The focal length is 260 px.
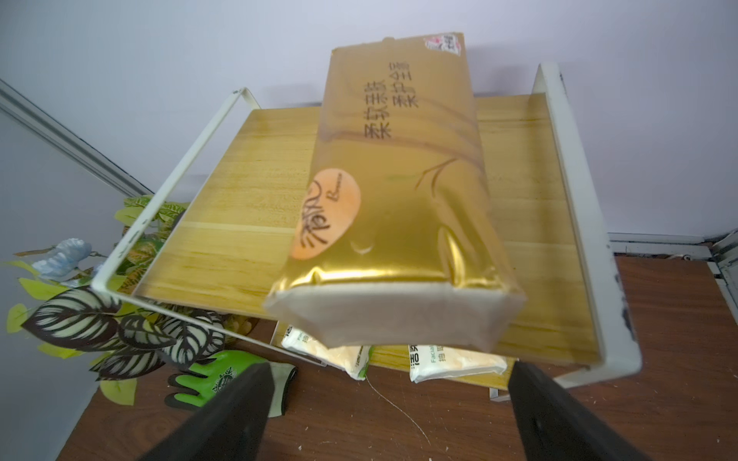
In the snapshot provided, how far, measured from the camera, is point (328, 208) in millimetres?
83

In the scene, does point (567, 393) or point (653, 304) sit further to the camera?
point (653, 304)

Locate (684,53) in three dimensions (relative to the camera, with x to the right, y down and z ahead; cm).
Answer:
(29.3, -15.9, 24.6)

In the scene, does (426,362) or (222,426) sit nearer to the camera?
(222,426)

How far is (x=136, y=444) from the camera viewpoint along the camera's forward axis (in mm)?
455

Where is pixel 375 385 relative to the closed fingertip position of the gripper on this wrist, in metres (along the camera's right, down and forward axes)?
(-0.010, 0.191, 0.339)

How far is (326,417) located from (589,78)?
0.554 metres

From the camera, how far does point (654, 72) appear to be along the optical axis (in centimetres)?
26.2

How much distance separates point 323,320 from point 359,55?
139mm

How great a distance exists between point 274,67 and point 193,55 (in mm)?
107

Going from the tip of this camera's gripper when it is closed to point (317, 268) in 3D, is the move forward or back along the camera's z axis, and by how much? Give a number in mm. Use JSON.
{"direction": "back", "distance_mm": 22}

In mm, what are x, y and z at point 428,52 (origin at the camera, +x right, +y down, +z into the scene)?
(28, -93, 144)

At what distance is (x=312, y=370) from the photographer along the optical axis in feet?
1.524

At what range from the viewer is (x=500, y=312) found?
7.8 centimetres

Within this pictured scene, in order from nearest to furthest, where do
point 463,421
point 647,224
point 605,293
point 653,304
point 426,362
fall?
1. point 605,293
2. point 426,362
3. point 463,421
4. point 653,304
5. point 647,224

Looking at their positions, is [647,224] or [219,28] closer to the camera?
[219,28]

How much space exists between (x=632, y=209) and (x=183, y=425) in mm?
599

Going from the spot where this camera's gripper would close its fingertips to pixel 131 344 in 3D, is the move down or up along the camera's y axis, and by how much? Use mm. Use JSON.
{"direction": "down", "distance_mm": 61}

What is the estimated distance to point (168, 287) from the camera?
0.182 meters

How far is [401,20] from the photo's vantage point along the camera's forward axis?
0.858 ft

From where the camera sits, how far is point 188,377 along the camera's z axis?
475mm

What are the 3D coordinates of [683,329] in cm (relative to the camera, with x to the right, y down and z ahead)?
(46.9, 14.0, 39.5)

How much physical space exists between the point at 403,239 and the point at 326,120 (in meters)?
0.077

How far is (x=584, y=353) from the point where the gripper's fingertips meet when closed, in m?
0.092

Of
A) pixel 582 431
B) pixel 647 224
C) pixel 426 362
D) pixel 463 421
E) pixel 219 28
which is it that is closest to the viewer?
pixel 582 431

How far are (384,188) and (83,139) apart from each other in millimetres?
705

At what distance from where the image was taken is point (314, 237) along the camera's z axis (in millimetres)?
77
